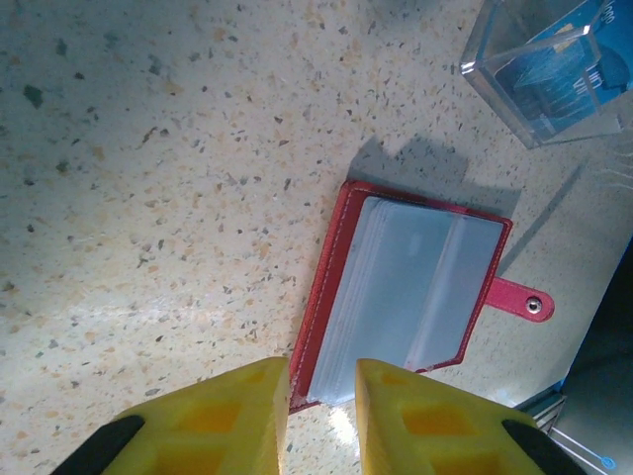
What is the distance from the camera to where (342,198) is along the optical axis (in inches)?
5.65

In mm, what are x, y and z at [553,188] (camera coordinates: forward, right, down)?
(298, 185, -38)

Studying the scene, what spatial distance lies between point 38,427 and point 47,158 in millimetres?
75

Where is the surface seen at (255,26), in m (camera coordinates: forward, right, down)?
(0.108, -0.017, -0.059)

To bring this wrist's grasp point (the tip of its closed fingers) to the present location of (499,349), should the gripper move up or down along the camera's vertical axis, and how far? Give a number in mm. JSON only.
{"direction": "down", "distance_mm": 68}

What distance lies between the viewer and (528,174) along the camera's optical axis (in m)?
0.260

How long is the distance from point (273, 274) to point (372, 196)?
0.049m

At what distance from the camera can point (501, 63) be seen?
17.3 cm

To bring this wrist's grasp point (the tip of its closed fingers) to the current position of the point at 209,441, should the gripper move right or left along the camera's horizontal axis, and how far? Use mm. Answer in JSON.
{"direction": "left", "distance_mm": 17}

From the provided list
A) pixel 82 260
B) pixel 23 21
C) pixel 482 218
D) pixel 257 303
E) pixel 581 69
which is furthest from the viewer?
pixel 482 218

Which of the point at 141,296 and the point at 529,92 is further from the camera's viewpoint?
the point at 529,92

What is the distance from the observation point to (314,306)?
0.152 metres

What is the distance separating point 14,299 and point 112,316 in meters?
0.024

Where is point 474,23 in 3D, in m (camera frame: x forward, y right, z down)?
(0.169, 0.070, -0.095)

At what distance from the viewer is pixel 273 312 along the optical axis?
0.149 metres

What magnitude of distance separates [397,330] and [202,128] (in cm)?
13.3

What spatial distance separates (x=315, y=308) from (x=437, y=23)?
0.125m

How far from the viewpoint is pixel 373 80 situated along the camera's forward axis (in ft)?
0.468

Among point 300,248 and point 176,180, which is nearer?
point 176,180

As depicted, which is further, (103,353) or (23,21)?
(103,353)

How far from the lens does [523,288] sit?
0.263m

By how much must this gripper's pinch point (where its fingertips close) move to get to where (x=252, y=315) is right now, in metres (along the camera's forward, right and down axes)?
(0.050, -0.025, -0.005)

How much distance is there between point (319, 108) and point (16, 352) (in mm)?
112

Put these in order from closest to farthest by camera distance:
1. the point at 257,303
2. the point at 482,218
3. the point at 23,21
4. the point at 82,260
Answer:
the point at 23,21 → the point at 82,260 → the point at 257,303 → the point at 482,218

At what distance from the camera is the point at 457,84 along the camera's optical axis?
17.6 cm

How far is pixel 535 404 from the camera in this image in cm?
56.2

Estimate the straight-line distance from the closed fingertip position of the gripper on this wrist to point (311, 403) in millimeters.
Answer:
94
